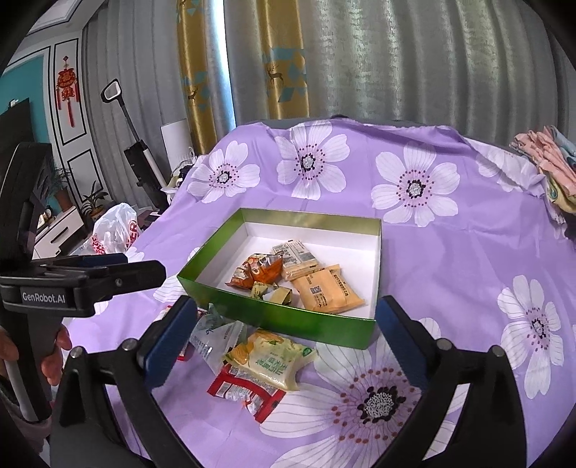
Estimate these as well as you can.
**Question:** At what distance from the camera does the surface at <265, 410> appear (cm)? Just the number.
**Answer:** 18.3

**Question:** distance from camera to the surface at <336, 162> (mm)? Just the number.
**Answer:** 555

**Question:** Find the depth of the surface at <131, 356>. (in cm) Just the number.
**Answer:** 5.6

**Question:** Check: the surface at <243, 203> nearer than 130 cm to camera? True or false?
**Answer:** true

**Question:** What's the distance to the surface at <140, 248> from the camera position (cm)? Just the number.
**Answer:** 45.5

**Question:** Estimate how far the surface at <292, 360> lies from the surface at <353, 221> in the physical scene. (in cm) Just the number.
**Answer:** 24.0

